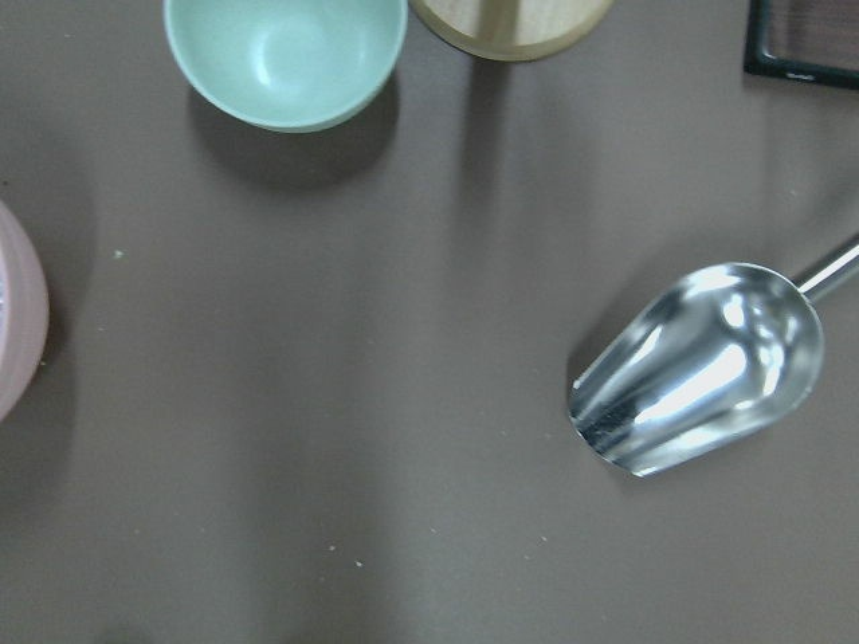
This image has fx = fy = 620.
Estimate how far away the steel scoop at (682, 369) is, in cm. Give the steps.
Real span ≈ 15.0 cm
Edge pixels: (569, 418), (816, 312)
Apparent span = √((816 − 569)² + (418 − 312)²) = 269 px
Distance = focal length × real span ÷ apparent span = 620 × 15.0 ÷ 269 = 34.6 cm
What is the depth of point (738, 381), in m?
0.363
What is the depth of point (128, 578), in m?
0.386
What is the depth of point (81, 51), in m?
0.399
